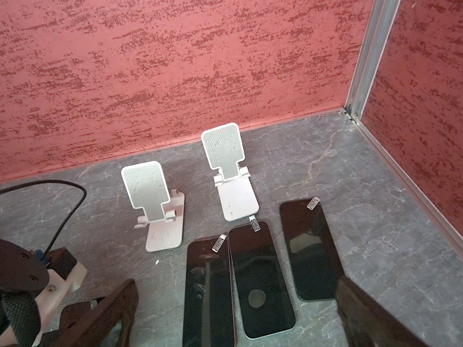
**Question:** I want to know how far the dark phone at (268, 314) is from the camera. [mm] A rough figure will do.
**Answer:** 272

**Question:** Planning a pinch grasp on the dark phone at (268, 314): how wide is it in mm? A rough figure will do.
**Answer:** 68

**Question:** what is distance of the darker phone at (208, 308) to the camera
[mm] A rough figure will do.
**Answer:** 286

